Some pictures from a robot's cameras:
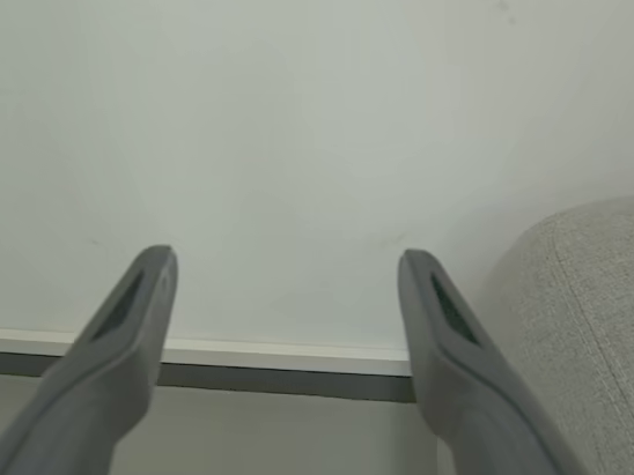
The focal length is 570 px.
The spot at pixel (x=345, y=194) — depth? 50.6 centimetres
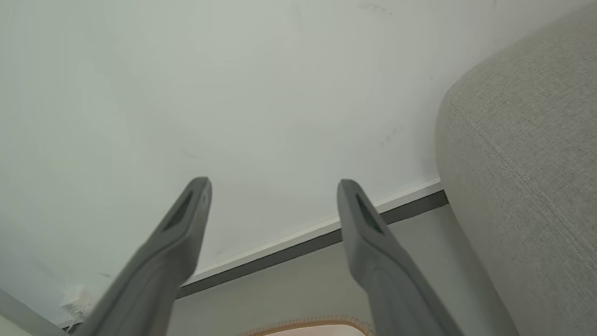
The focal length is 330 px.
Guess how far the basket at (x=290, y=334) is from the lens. 49.8 centimetres
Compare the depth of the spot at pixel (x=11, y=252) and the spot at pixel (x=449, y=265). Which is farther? the spot at pixel (x=11, y=252)
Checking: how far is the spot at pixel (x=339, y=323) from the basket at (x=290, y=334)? 9.1 centimetres
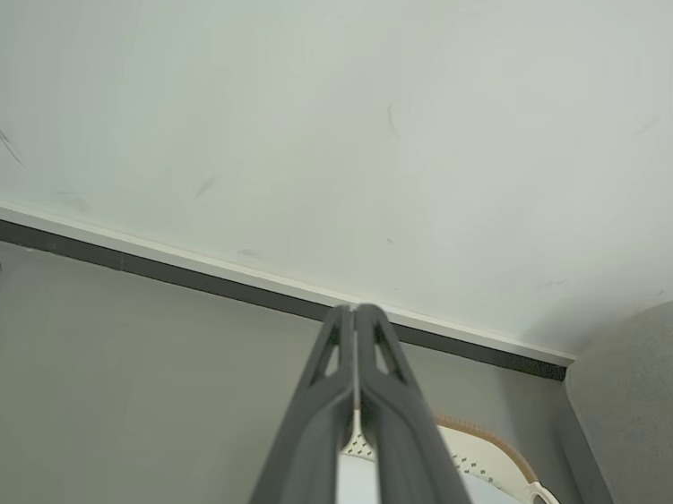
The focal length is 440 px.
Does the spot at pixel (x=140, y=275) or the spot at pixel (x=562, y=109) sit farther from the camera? the spot at pixel (x=140, y=275)
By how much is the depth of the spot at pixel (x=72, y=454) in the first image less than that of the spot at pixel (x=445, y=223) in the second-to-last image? 59.2 centimetres
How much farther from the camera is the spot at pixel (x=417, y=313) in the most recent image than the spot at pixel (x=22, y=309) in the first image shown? 14.6 centimetres
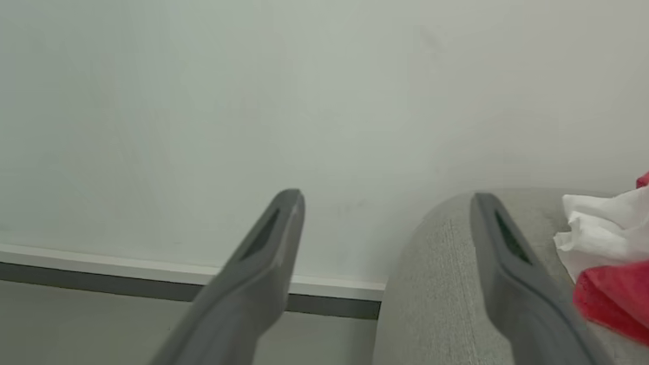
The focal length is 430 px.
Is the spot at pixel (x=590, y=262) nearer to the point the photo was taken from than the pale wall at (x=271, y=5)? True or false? true
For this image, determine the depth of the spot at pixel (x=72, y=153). 57.2 centimetres
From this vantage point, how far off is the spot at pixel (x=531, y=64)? 43.4 centimetres
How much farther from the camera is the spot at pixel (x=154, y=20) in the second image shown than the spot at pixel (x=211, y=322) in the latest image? 42.8 centimetres
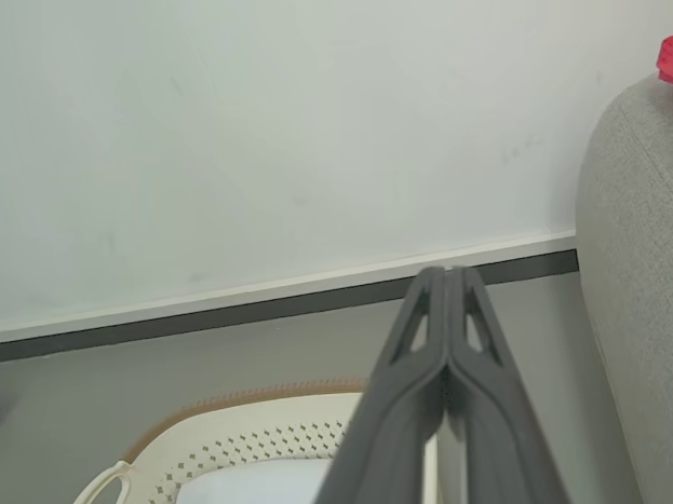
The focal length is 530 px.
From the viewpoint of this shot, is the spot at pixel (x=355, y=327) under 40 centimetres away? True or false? false
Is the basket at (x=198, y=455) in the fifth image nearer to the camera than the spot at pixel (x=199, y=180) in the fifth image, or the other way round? the basket at (x=198, y=455) in the fifth image
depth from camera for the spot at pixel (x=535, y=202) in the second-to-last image 33.6 centimetres
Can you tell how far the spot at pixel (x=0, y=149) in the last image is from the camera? 74.8 centimetres
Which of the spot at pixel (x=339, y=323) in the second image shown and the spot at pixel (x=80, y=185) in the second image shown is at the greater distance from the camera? the spot at pixel (x=80, y=185) in the second image shown
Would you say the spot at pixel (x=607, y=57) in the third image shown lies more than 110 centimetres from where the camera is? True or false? false
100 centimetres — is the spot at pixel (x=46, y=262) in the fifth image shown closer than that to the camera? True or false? true
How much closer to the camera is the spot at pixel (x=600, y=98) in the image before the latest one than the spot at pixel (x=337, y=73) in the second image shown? 10.9 centimetres
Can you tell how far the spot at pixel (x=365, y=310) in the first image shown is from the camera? 57.5 centimetres
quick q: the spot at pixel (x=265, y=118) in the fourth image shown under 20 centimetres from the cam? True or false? false
